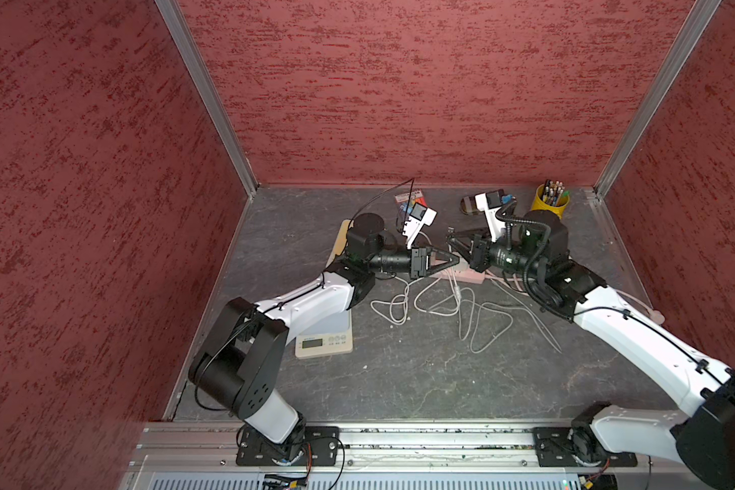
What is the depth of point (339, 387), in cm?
83.0
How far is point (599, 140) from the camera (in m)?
1.13
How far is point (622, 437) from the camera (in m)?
0.59
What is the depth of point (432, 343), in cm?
89.8
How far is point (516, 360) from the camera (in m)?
0.88
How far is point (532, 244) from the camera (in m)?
0.59
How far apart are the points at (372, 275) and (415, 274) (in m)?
0.08
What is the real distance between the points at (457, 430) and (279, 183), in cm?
94.3
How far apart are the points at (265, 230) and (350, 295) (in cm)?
60.7
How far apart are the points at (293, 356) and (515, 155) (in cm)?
86.5
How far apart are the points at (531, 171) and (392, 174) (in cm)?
46.3
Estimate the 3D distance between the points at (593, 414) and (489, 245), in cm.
36.3
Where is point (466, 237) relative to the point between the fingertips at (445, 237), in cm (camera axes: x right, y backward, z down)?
3.4, 4.8, -0.2
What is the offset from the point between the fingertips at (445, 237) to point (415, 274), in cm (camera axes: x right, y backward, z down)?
-6.3, 4.3, 6.8
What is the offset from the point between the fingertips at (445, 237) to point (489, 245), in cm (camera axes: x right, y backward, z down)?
7.1, 7.5, 1.1
